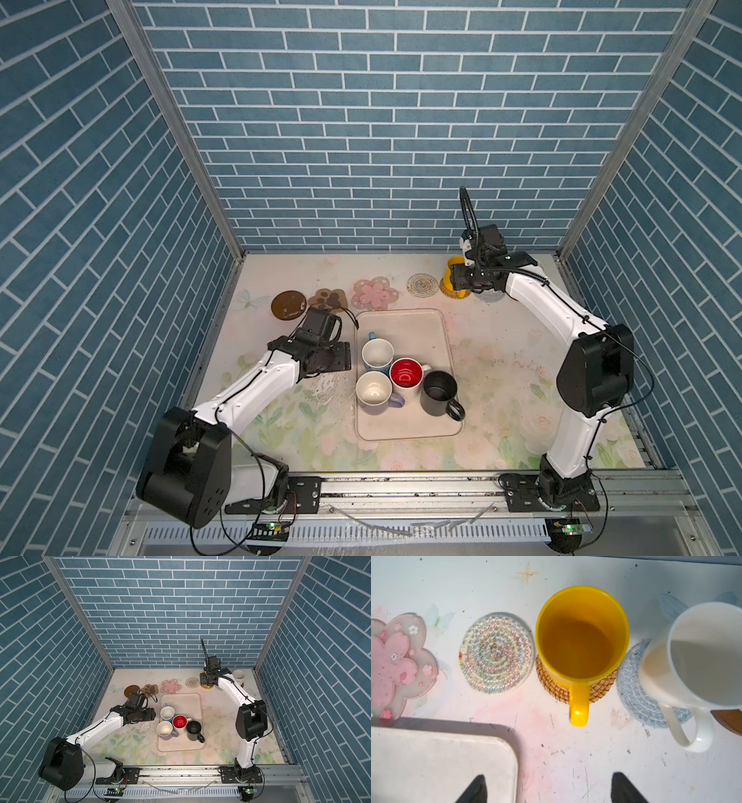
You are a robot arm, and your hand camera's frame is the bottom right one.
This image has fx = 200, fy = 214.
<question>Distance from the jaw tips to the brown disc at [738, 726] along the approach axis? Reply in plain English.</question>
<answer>12.2 cm forward.</answer>
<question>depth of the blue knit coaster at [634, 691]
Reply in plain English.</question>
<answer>26.1 cm from the camera.</answer>
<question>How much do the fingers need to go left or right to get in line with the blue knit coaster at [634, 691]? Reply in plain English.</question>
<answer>Around 11.5 cm right.</answer>
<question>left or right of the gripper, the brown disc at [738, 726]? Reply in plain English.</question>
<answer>Right!</answer>
